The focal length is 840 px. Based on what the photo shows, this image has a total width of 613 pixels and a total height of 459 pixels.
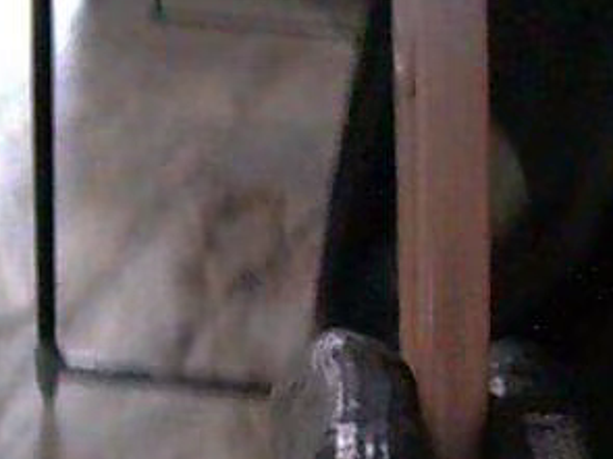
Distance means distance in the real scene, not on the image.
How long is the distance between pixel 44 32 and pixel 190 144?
420 millimetres

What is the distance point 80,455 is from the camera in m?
0.813

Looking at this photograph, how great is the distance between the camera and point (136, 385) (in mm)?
868

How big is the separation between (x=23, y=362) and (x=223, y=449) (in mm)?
224

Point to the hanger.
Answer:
[445, 104]

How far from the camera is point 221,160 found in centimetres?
109.6

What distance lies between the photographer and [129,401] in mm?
856

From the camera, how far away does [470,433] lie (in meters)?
0.077

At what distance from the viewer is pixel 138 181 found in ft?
3.454

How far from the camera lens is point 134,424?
839 mm

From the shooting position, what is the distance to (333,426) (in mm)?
71

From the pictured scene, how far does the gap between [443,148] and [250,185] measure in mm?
995

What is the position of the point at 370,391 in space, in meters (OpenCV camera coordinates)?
(0.006, 0.015, 0.077)

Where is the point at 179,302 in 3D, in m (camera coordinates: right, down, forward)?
(-0.140, 0.083, 0.944)
